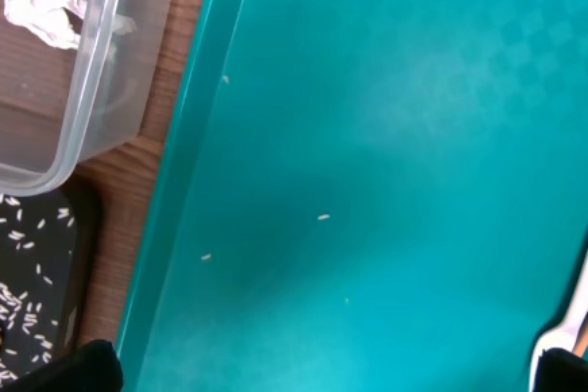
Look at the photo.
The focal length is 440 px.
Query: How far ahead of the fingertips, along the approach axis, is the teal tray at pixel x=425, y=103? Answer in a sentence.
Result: The axial distance from the jaws to the teal tray at pixel x=425, y=103 is 180 millimetres.
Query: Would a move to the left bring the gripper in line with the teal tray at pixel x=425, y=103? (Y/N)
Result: N
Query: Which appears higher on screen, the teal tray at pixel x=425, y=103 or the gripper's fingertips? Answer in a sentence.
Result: The teal tray at pixel x=425, y=103 is higher in the picture.
